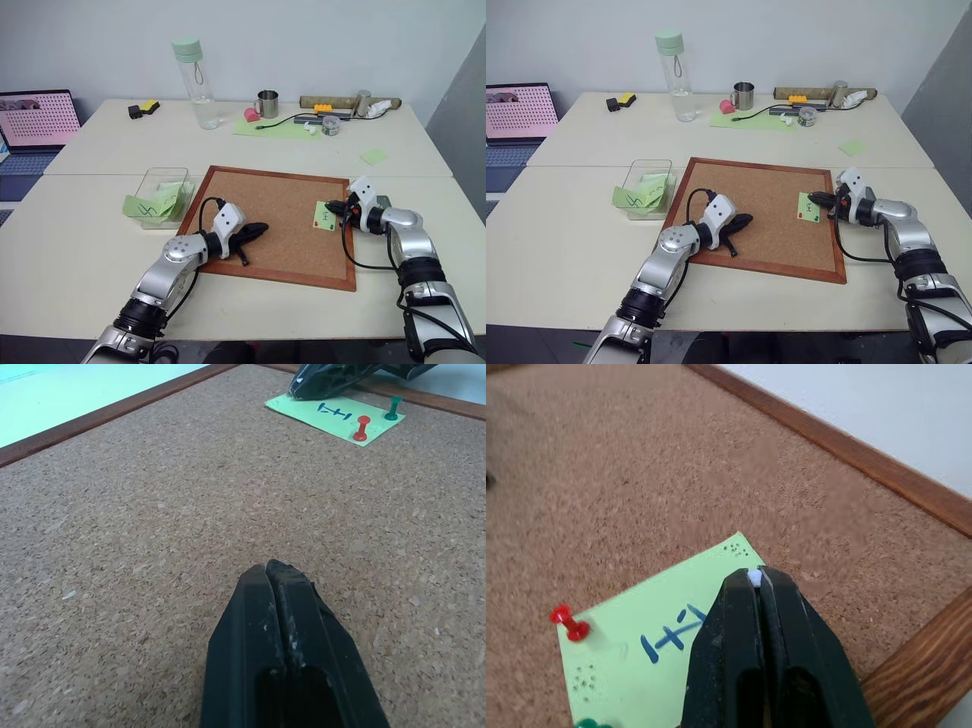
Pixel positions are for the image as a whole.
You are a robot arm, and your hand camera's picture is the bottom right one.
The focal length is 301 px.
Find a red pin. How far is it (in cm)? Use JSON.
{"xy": [572, 624], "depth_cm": 9.9}
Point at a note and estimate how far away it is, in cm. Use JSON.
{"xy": [638, 655], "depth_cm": 9.7}
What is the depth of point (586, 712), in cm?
8.8
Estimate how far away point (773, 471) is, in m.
0.149
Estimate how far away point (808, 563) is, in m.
0.114
